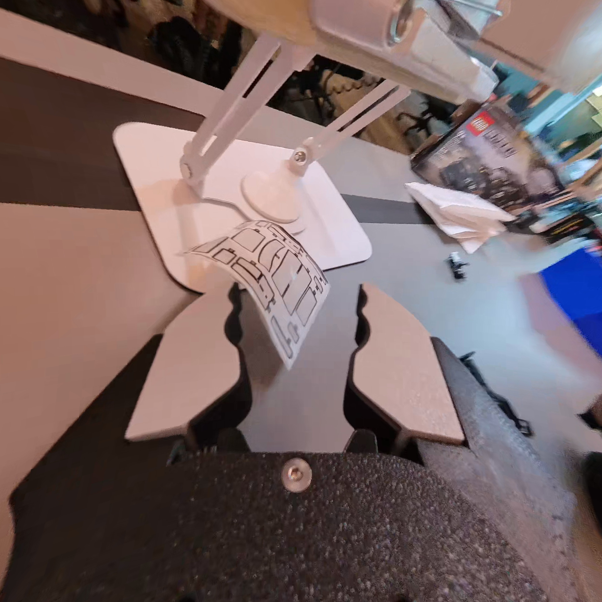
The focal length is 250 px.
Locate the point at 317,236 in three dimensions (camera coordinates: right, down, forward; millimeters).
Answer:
(17, -67, 262)

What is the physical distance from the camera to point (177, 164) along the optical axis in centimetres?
21.2

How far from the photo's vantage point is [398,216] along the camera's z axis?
0.388 meters

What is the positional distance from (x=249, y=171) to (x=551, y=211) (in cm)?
157.1

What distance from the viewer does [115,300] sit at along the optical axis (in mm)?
148

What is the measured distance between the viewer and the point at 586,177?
812mm

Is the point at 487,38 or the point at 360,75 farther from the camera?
the point at 360,75

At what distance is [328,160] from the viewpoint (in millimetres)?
360

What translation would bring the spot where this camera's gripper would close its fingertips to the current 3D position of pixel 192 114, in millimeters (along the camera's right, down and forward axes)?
(-110, -182, 116)

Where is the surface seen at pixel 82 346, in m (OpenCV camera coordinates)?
(-0.113, 0.024, 0.131)

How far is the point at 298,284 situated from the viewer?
0.160 metres

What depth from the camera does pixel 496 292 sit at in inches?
17.28

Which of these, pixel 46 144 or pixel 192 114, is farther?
pixel 192 114

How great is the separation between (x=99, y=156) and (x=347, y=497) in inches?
9.92

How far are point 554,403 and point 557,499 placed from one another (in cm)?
14.4

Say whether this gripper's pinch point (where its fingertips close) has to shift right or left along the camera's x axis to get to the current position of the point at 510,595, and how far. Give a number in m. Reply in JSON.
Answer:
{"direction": "right", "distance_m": 0.032}

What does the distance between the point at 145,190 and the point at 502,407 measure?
33.9cm

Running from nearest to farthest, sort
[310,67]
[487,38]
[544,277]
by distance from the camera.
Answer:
[487,38], [544,277], [310,67]

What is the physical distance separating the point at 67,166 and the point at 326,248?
20.7 cm

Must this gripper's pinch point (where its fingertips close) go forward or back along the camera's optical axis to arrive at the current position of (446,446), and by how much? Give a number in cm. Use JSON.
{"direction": "back", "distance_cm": 8.5}

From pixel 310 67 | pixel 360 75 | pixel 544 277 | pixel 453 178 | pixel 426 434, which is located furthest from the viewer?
pixel 310 67

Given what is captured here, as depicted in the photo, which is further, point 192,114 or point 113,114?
point 192,114

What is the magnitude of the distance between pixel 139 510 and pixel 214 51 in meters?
2.102

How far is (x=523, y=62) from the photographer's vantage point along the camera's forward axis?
0.467 ft

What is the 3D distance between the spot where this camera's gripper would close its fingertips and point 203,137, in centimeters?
11.6

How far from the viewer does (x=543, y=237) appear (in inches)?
38.37

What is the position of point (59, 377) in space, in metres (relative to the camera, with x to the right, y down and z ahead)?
(-0.116, 0.037, 0.121)
